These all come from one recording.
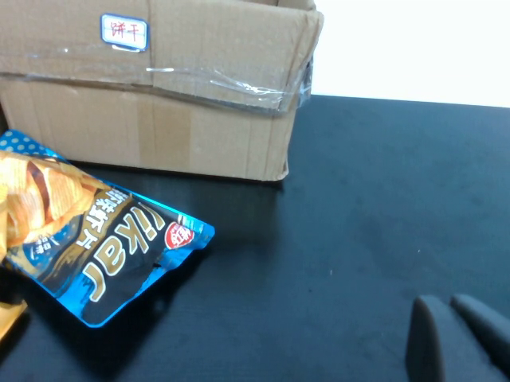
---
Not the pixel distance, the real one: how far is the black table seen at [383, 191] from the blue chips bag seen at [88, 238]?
31.6 centimeters.
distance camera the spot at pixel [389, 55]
64.6 centimeters.
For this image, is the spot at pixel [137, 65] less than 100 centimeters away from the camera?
Yes.
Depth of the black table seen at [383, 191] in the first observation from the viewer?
53.6 centimeters.
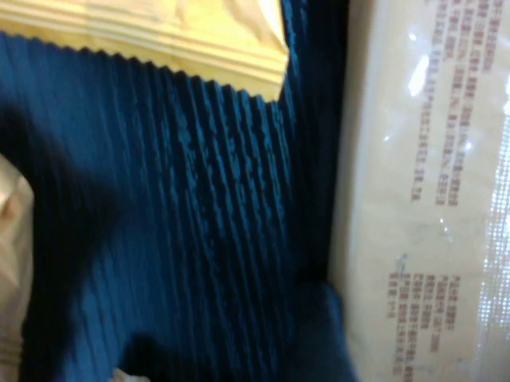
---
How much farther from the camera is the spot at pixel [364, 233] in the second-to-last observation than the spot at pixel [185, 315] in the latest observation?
35.8 centimeters.
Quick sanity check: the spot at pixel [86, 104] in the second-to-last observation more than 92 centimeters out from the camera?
No.
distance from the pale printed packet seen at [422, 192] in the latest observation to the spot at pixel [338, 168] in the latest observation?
2.0 centimeters.
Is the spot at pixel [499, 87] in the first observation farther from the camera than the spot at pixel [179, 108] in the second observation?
Yes.
